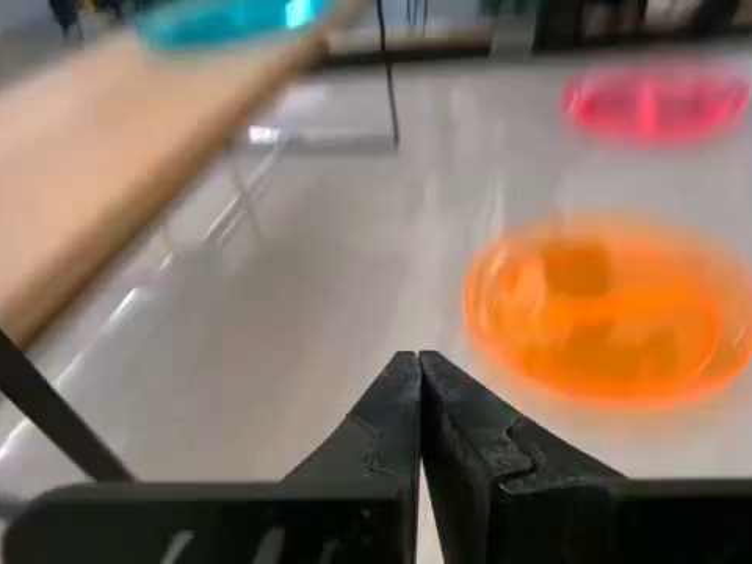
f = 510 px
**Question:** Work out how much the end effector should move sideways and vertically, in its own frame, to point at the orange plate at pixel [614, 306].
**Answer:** 13.0 centimeters to the right; 5.7 centimeters down

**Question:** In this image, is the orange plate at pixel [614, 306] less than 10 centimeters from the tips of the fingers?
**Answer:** nope

